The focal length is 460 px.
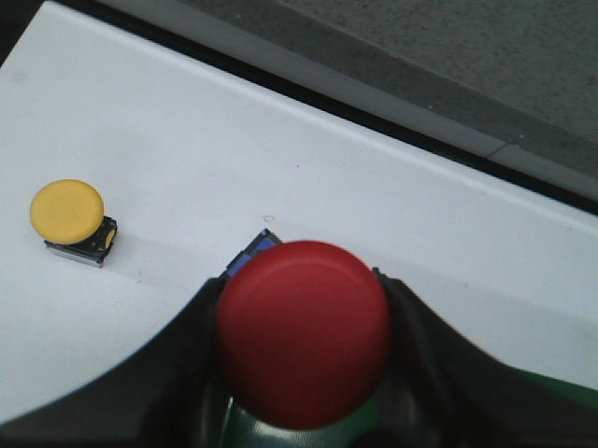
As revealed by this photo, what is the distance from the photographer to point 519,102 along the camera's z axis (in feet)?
1.15

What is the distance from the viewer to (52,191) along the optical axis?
257 mm

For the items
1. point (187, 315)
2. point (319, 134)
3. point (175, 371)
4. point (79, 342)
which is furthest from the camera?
point (319, 134)

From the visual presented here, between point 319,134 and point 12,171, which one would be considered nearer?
point 12,171

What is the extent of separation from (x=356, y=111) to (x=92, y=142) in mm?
225

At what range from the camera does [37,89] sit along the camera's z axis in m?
0.35

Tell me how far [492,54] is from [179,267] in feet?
0.95

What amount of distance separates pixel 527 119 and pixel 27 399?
0.40 m

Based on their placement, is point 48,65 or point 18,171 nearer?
point 18,171

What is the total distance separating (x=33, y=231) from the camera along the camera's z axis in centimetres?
31.7

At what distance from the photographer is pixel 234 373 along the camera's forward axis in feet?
0.33

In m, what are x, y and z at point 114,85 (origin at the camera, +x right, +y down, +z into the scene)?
(-0.148, -0.094, 0.368)

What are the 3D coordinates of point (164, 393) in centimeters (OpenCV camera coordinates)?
(-2.0, 2.8, 6.9)

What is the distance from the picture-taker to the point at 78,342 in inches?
11.89

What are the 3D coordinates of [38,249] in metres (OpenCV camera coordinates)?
(-0.177, 0.031, 0.314)

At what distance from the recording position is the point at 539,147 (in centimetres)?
38.3

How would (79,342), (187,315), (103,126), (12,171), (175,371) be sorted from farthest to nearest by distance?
1. (103,126)
2. (12,171)
3. (79,342)
4. (187,315)
5. (175,371)

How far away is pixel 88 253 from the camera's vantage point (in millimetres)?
288

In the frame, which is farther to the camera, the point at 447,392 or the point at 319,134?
the point at 319,134

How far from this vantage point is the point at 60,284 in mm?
310

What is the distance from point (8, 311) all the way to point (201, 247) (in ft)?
0.42

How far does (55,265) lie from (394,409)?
282mm

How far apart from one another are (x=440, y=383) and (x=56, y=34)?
39.9 centimetres
